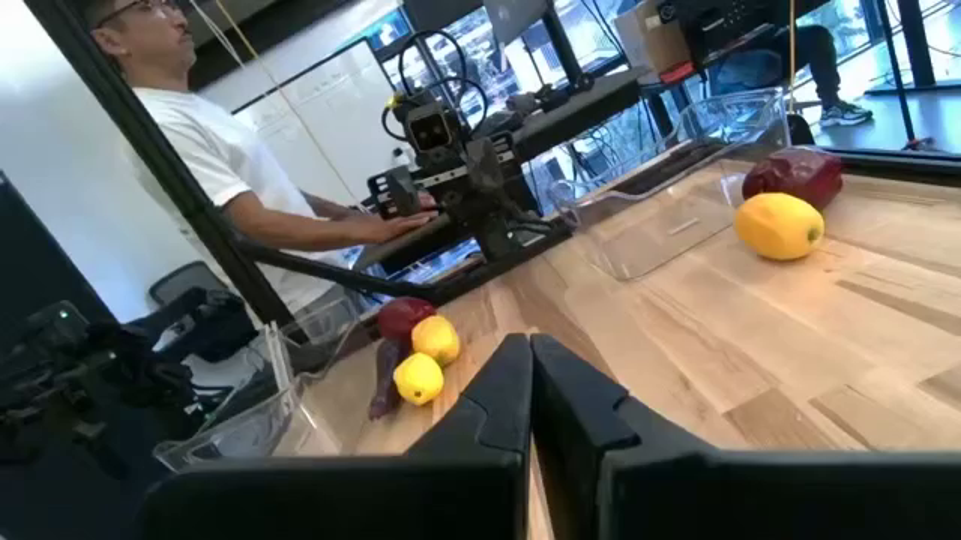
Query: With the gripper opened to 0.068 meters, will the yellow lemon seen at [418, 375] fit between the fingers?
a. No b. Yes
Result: b.
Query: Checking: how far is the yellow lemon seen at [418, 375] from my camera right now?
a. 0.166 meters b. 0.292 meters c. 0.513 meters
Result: c.
